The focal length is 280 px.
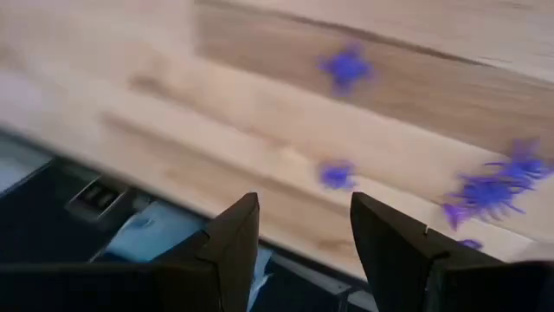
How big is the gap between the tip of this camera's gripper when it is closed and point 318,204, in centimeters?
13.6

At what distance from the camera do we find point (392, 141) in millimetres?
179

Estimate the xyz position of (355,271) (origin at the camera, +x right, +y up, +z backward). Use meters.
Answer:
(0.074, -0.117, -0.281)

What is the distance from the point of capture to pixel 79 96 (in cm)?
27.5

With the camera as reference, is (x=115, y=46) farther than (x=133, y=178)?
No

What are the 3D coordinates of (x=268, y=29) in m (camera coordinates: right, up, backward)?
(-0.008, 0.074, -0.164)

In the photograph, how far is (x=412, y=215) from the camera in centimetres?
21.0

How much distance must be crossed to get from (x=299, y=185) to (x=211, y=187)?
100mm

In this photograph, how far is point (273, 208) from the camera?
267mm

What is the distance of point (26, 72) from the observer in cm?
28.2

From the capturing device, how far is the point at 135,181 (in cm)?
33.9

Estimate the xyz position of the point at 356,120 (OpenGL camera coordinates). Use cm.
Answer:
(4.7, 2.3, -17.9)

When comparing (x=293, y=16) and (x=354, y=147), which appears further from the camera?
(x=354, y=147)

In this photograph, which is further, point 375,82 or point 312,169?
point 312,169

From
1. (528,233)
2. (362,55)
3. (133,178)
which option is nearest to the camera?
(362,55)

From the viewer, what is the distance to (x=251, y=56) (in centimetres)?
17.9

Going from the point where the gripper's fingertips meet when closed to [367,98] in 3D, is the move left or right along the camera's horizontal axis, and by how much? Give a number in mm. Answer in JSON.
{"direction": "right", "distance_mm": 41}

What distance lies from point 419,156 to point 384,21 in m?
0.086

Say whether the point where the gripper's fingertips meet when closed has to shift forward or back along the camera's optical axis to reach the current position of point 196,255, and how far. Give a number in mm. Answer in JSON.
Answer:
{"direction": "back", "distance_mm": 50}

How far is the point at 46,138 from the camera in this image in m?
0.357

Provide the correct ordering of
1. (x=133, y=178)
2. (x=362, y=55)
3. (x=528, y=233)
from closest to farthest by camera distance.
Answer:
(x=362, y=55), (x=528, y=233), (x=133, y=178)

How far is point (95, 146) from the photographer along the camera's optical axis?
1.061 ft

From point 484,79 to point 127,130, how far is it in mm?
293

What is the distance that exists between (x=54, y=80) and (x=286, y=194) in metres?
0.254

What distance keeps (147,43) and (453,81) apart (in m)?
0.201

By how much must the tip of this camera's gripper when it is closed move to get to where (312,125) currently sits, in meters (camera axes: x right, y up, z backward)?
(0.010, 0.039, -0.085)

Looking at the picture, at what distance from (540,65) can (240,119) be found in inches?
6.89
